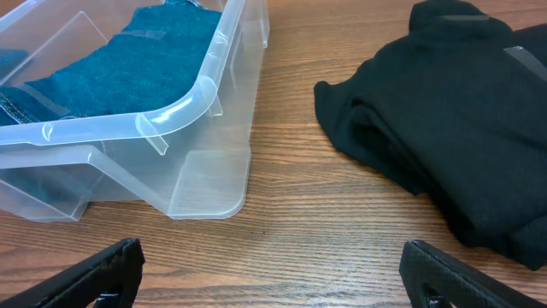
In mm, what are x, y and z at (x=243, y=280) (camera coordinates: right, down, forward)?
(-21, 96, 209)

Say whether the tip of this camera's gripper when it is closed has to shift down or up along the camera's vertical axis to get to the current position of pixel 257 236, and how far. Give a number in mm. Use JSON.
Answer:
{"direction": "down", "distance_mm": 34}

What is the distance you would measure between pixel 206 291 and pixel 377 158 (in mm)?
174

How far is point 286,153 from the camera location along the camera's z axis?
28.0 centimetres

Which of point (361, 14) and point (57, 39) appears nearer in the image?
point (57, 39)

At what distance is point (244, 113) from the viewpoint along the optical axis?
27.9cm

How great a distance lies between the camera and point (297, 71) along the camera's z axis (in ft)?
1.196

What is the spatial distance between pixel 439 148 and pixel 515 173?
0.043 meters

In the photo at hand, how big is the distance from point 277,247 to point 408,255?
0.142 m

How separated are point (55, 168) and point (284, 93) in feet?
0.781

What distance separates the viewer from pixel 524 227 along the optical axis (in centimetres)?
15.9

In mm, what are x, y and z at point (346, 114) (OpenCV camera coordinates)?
(75, -38, 275)

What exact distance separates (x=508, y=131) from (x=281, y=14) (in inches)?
15.81

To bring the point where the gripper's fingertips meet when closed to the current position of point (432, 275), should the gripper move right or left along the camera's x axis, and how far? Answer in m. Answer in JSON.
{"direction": "right", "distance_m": 0.046}

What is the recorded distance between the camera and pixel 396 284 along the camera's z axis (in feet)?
0.617

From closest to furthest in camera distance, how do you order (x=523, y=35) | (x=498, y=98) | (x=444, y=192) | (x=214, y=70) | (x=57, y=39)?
(x=214, y=70) → (x=444, y=192) → (x=498, y=98) → (x=523, y=35) → (x=57, y=39)

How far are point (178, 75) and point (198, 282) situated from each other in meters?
0.207

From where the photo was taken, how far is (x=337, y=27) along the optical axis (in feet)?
1.373

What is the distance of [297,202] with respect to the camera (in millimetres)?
243

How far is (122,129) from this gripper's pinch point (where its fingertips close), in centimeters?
9.7

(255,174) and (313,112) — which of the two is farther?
(313,112)

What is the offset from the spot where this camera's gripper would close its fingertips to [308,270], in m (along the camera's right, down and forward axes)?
(0.028, 0.052, 0.110)

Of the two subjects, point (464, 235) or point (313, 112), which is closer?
point (464, 235)

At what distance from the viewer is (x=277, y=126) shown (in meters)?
0.307

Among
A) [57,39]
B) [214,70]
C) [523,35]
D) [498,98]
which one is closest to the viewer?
[214,70]

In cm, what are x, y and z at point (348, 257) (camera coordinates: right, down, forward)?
(5.7, 7.7, 20.5)

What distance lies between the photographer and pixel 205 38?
0.328 metres
